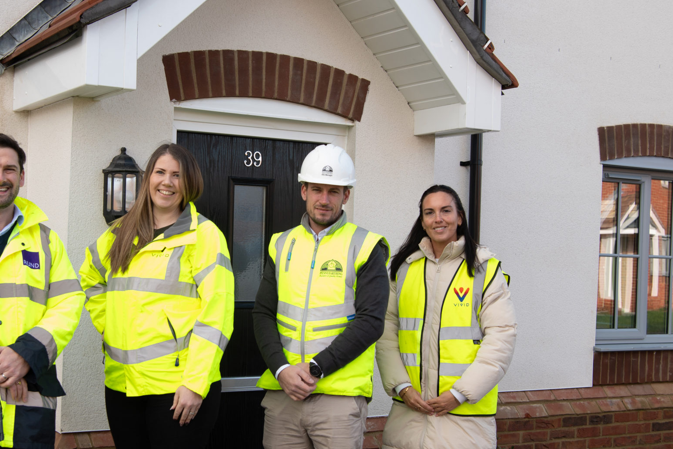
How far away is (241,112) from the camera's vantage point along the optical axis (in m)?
4.54

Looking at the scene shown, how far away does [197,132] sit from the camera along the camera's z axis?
449cm

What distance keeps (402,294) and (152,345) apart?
1288 mm

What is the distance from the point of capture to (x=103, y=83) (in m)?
3.61

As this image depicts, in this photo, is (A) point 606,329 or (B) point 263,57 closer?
(B) point 263,57

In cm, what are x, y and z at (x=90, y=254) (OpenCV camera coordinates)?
(-103, 12, 366)

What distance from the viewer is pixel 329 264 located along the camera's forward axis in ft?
12.5

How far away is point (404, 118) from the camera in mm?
5105

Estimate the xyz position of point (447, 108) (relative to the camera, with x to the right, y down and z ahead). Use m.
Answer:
(0.58, -0.61, 4.86)

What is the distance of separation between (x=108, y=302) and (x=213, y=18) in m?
1.66

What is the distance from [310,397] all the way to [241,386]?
879mm

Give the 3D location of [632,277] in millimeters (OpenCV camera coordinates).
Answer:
(2198, 405, 6904)

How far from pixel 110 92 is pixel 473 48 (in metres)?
1.91

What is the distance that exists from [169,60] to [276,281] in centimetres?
123

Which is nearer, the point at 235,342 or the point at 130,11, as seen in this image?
the point at 130,11

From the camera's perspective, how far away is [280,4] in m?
4.69

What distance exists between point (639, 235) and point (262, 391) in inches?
140

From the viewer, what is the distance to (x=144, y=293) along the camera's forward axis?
343cm

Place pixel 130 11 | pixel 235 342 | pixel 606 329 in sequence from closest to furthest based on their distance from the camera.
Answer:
pixel 130 11 < pixel 235 342 < pixel 606 329

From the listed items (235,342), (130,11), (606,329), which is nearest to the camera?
(130,11)

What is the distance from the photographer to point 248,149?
4.63m

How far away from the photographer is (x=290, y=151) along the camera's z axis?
15.6 ft

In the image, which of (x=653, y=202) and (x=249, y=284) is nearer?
(x=249, y=284)
